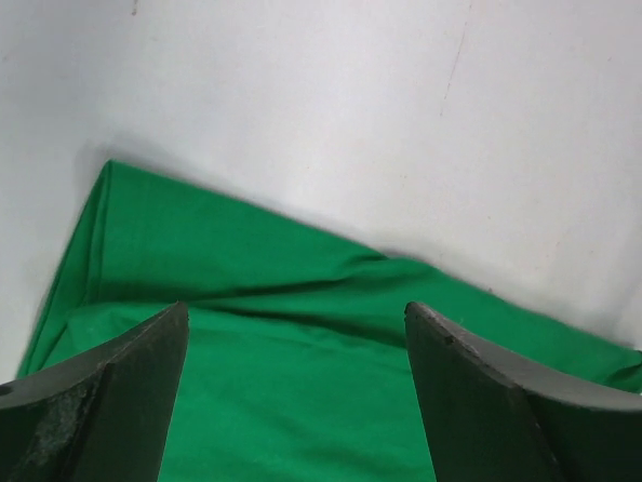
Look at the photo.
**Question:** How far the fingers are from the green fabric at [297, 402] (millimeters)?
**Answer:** It's 185 millimeters.

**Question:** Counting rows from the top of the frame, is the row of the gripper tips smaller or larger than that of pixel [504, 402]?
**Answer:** The row number is smaller for the gripper tips.

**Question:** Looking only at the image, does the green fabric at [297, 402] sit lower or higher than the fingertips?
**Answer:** The green fabric at [297, 402] is lower in the image.

